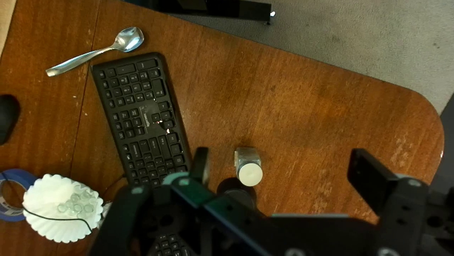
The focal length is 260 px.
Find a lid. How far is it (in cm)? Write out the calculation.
Position in the image: (250, 174)
Opposite edges: (238, 174), (262, 174)
Apparent size = 262 - 238 = 24 px
Real size ≈ 4.3 cm
Distance = focal length · real size / apparent size = 260 · 4.3 / 24 = 46.6 cm
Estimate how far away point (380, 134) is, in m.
0.552
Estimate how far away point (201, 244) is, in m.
0.098
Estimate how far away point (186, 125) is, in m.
0.537
